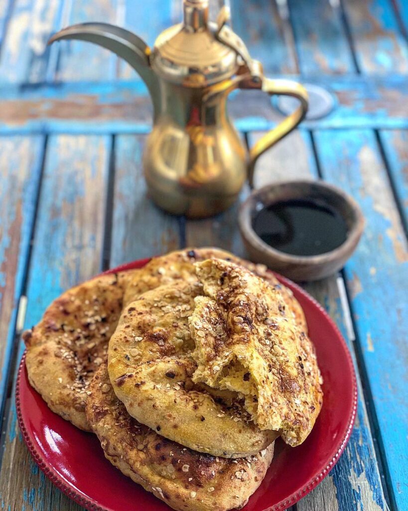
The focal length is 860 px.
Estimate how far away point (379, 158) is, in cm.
88.2
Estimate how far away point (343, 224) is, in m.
0.762
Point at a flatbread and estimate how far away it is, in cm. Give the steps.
Pixel: (255, 349)
Edge pixels: (201, 263), (307, 435)
Apparent size = √((307 - 201)² + (435 - 263)²) = 202 px
Real size ≈ 13.8 cm
Depth = focal length · real size / apparent size = 860 · 13.8 / 202 = 58.8 cm
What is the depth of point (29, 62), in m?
1.001
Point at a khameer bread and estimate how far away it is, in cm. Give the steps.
Pixel: (218, 359)
Edge pixels: (119, 326), (321, 401)
Apparent size = √((321 - 119)² + (401 - 326)²) = 215 px
Real size ≈ 14.6 cm
Depth = focal length · real size / apparent size = 860 · 14.6 / 215 = 58.4 cm
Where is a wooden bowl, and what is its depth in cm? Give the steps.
Pixel: (300, 261)
Edge pixels: (239, 224), (361, 233)
Apparent size = √((361 - 239)² + (233 - 224)²) = 122 px
Real size ≈ 10.6 cm
Depth = focal length · real size / apparent size = 860 · 10.6 / 122 = 74.7 cm
